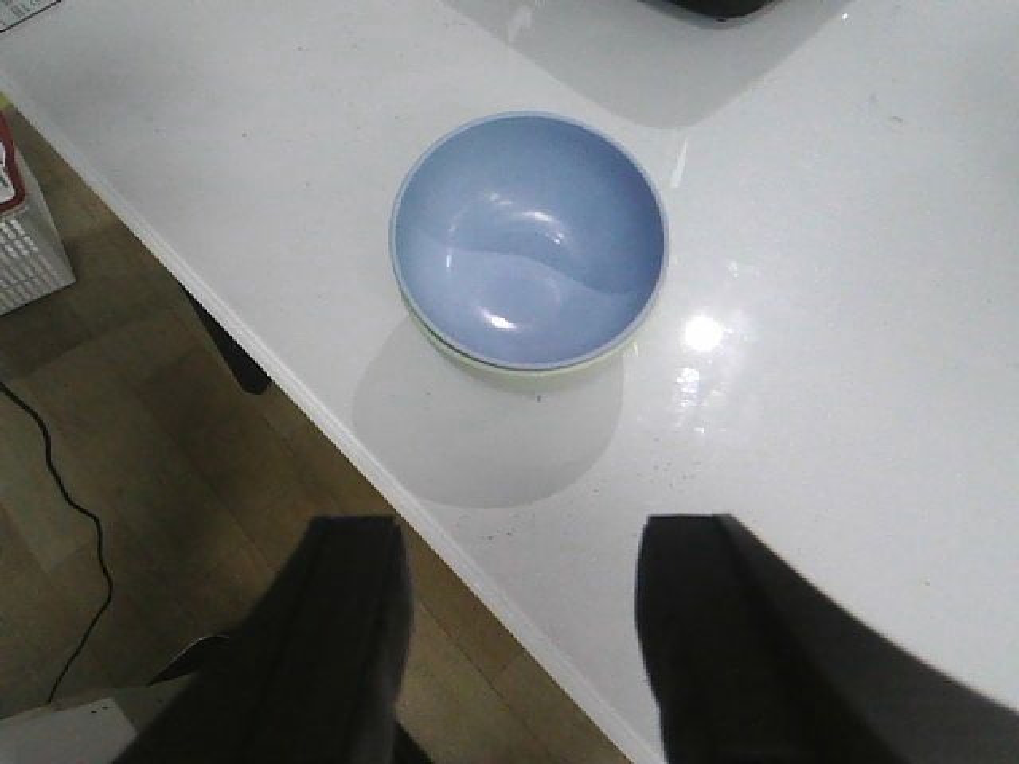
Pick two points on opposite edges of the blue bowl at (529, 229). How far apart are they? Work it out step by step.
Actual size ≈ 13.2 cm
Edges: (390, 241), (664, 241)
Size in the image = 664 - 390 = 274 px
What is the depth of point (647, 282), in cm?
38.4
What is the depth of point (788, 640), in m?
0.084
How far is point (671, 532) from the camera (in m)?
0.107
